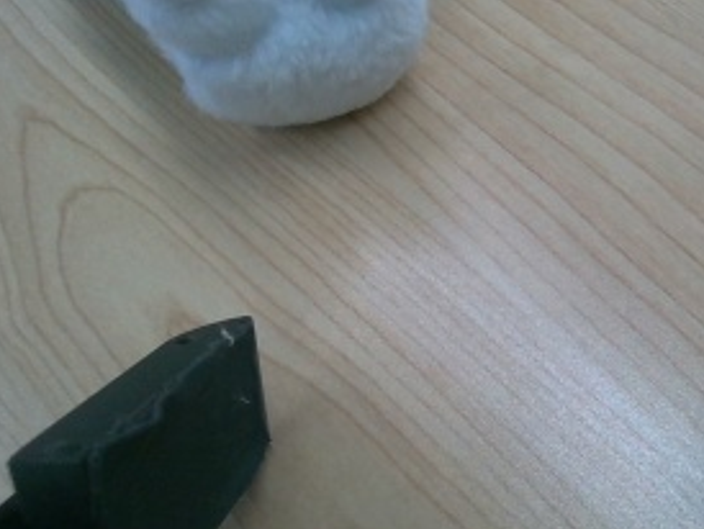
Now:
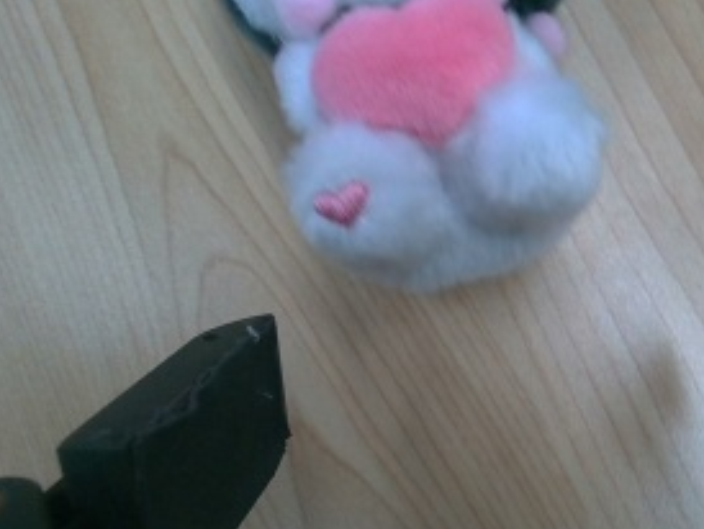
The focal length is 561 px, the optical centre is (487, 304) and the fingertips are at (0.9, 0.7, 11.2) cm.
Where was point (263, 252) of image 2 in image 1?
[130, 174]
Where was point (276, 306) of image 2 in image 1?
[145, 214]
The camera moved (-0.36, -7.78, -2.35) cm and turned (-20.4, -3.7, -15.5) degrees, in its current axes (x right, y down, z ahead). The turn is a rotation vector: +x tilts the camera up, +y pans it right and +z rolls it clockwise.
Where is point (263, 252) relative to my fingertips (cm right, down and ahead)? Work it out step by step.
In image 1: (130, 174)
Lens distortion: small
With the camera's turn undone = (130, 174) rotated by (20.4, 3.7, 15.5) degrees = (198, -162)
Shift in y = -162 − 252 = -414 px
Pixels from centre = -162 − 304 = -466 px
Depth = (focal length × move down − pixels from centre × move ahead) ÷ shift = (561 × (-7.78) − (-466) × (-2.35)) ÷ (-414) = (-4364.58 − 1095.1) ÷ (-414) = -5459.68 ÷ (-414) = 13.2 cm
Right of the camera = (x − centre x) × depth ÷ focal length = (263 − 487) × 13.2 ÷ 561 = -5.3 cm
Down from the camera = (y − centre y) × depth ÷ focal length = (252 − 304) × 13.2 ÷ 561 = -1.2 cm
Offset = (right, down, depth) − fingertips = (-5.3, -1.2, 13.2) − (0.9, 0.7, 11.2) = (-6.2, -1.9, 2.0) cm
Between the fingers? no
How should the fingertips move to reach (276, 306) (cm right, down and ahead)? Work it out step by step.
In image 1: (145, 214)
Lens distortion: small
With the camera's turn undone = (145, 214) rotated by (20.4, 3.7, 15.5) degrees = (211, -104)
Shift in y = -104 − 306 = -410 px
Pixels from centre = -104 − 304 = -408 px
Depth = (focal length × move down − pixels from centre × move ahead) ÷ shift = (561 × (-7.78) − (-408) × (-2.35)) ÷ (-410) = (-4364.58 − 958.8) ÷ (-410) = -5323.38 ÷ (-410) = 13.0 cm
Right of the camera = (x − centre x) × depth ÷ focal length = (276 − 487) × 13.0 ÷ 561 = -4.9 cm
Down from the camera = (y − centre y) × depth ÷ focal length = (306 − 304) × 13.0 ÷ 561 = 0.0 cm
Offset = (right, down, depth) − fingertips = (-4.9, 0.0, 13.0) − (0.9, 0.7, 11.2) = (-5.8, -0.7, 1.8) cm
Between the fingers? no
